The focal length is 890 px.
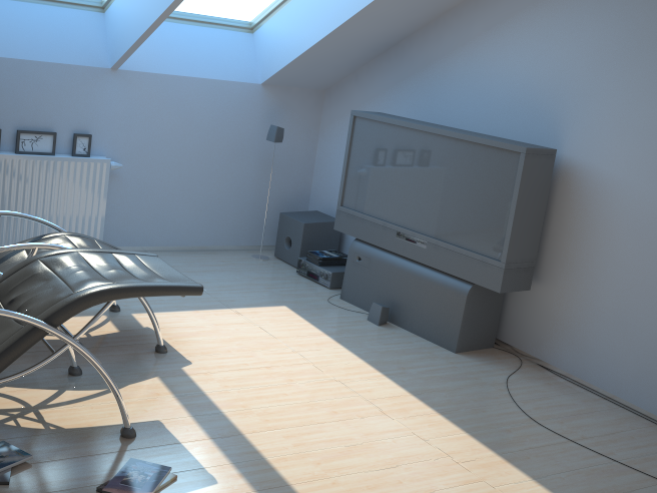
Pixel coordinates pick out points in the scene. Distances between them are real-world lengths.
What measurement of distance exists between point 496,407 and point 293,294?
84.2 inches

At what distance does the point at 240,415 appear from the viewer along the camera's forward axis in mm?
4566

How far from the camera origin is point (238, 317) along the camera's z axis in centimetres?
612

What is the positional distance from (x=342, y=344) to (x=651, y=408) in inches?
75.0

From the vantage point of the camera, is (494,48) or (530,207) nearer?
(530,207)

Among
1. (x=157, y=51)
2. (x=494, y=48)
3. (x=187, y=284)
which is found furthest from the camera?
(x=157, y=51)

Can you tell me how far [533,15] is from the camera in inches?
239

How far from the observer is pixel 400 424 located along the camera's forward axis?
477cm

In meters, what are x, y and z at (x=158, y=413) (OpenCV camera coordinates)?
(-0.85, 0.83, 4.44)

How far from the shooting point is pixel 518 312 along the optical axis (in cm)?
623

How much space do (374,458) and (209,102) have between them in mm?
4033

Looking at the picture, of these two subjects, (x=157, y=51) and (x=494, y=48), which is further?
(x=157, y=51)

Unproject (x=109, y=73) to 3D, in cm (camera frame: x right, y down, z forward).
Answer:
(-173, -137, 689)

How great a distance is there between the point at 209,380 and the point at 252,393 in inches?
10.5

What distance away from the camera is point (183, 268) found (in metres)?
7.14

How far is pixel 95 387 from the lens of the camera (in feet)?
15.2

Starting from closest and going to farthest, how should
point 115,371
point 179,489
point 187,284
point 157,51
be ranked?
point 179,489 → point 187,284 → point 115,371 → point 157,51

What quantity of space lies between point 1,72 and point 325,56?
2.57m

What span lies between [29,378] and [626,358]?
3489 millimetres

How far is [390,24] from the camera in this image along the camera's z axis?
22.5ft

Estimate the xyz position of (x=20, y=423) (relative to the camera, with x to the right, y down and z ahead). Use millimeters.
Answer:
(-1430, 821, 4099)

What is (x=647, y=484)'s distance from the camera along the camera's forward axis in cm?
453

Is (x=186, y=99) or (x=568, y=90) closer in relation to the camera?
(x=568, y=90)
